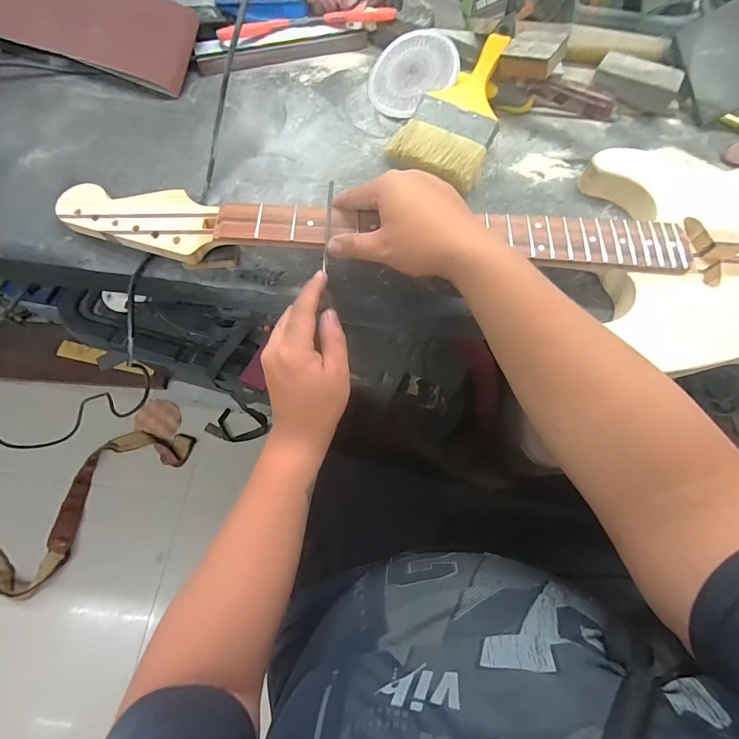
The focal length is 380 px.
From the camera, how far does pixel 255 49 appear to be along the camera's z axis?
52.3 cm

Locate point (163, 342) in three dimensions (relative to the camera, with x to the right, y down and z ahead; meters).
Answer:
(-0.409, -0.055, 0.762)

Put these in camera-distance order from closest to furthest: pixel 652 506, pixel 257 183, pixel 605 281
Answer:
pixel 652 506
pixel 605 281
pixel 257 183

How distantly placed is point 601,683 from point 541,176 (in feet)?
1.622

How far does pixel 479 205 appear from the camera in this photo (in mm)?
451

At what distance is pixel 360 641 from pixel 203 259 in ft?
1.240

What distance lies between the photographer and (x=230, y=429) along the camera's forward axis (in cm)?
109.5

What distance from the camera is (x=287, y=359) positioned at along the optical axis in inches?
13.22

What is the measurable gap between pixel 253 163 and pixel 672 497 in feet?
1.696

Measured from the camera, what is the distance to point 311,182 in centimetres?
45.3

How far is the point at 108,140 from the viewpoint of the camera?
0.464 metres

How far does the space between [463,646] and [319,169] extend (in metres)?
0.500

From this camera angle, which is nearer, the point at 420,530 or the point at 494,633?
the point at 494,633

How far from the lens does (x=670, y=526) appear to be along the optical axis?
0.839ft

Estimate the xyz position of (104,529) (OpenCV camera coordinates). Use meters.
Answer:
(-0.692, 0.417, 0.997)

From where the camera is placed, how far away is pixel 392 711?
8.91 inches

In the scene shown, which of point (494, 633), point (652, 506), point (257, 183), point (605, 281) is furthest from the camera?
point (257, 183)

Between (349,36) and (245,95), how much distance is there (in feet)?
0.586

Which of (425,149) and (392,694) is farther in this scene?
(425,149)

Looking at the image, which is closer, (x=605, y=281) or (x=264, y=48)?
(x=605, y=281)

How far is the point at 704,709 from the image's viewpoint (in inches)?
8.00

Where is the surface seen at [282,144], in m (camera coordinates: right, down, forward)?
(-0.107, -0.276, 0.471)

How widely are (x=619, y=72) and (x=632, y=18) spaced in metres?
0.129
